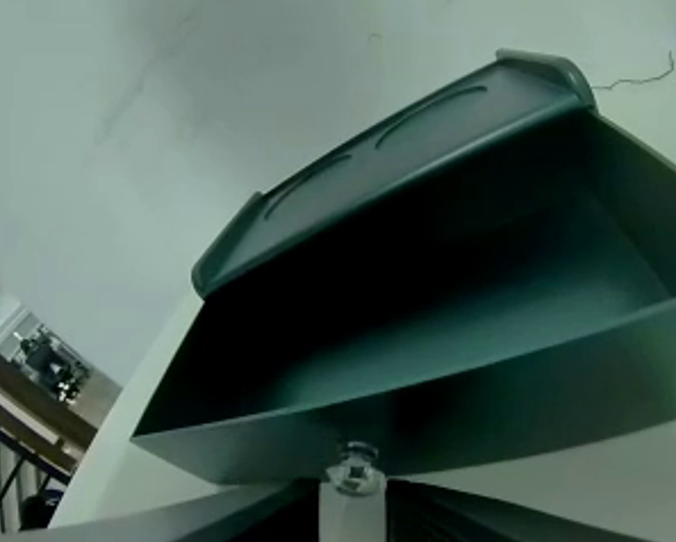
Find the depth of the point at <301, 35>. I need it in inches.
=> 14.3 in
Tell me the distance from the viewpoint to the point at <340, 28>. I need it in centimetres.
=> 35.3 cm
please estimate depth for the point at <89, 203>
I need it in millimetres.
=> 540 mm
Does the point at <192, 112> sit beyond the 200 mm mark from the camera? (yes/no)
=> Yes
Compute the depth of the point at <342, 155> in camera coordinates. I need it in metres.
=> 0.271 m
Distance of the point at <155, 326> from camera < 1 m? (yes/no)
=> Yes
